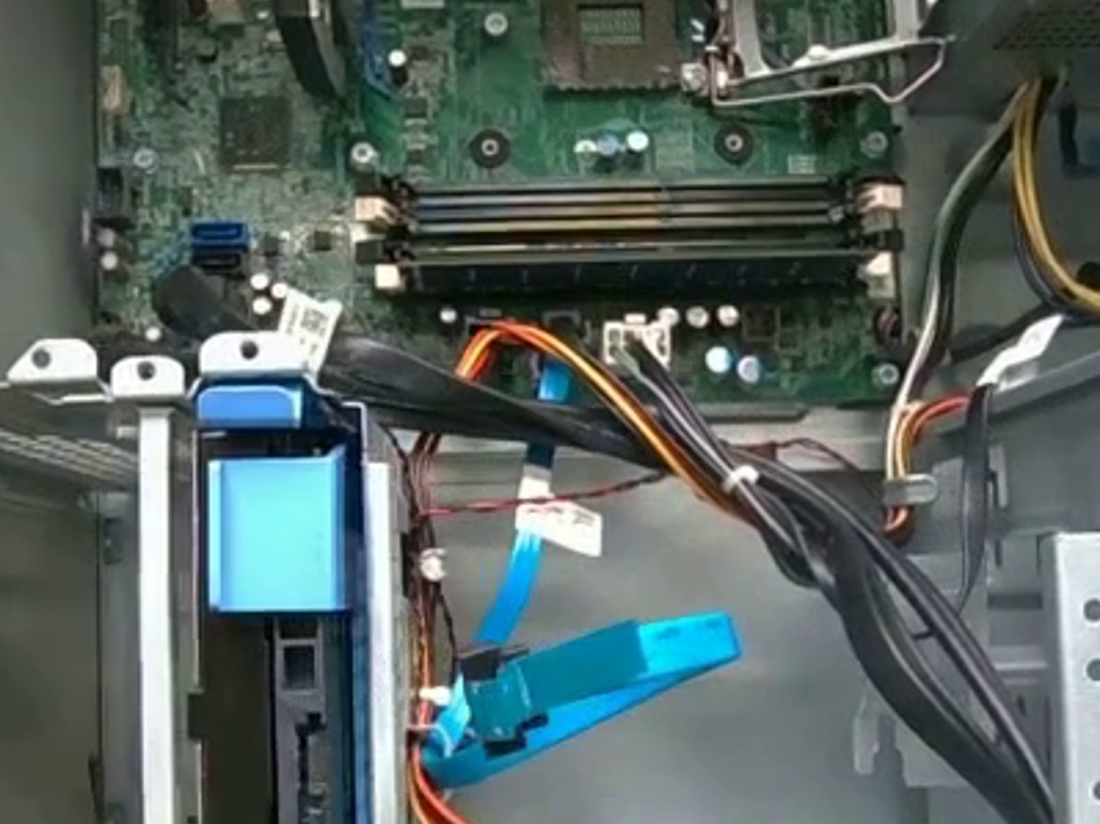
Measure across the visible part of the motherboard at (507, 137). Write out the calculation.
True span ≈ 24.3 cm
Edges: (100, 137), (897, 137)
Span in the image = 897 − 100 = 797 px
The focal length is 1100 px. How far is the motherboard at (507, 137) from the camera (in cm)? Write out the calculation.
Distance = focal length × true span ÷ span in the image = 1100 × 24.3 ÷ 797 = 33.5 cm
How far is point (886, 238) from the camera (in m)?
0.314
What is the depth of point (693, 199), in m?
0.325
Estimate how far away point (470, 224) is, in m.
0.321
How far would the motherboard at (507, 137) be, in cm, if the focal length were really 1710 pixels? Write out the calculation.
Distance = focal length × true span ÷ span in the image = 1710 × 24.3 ÷ 797 = 52.1 cm
